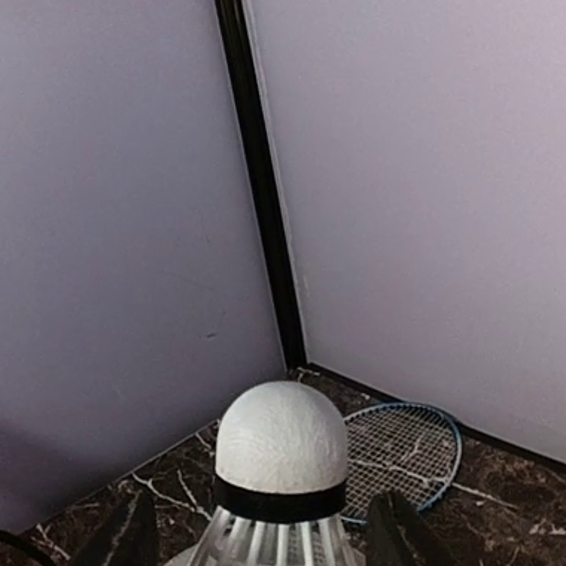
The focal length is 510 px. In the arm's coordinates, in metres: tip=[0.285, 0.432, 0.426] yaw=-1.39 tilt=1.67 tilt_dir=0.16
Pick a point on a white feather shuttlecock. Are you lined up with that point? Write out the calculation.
White feather shuttlecock: at (277, 496)
Going straight down, the gripper lands at: (262, 517)
Error right in the image ~ 0.004 m
Error up in the image ~ -0.006 m (as if seen from straight overhead; perspective puts the point's pixel above the landing spot)
Image right, in the arm's axes = (cos(yaw), sin(yaw)) = (cos(-1.39), sin(-1.39)) = (0.180, -0.984)
Image up, in the arm's axes = (-sin(yaw), cos(yaw)) = (0.984, 0.180)
Move = error right * image right + error up * image up = 0.004 * (0.180, -0.984) + (-0.006) * (0.984, 0.180) = (-0.005, -0.005) m
Target = tip + move = (0.285, 0.432) + (-0.005, -0.005) = (0.280, 0.427) m
Distance to move = sqrt((-0.005)**2 + (-0.005)**2) = 0.007 m
Lined up (within 0.02 m)? 0.007 < 0.02, so yes
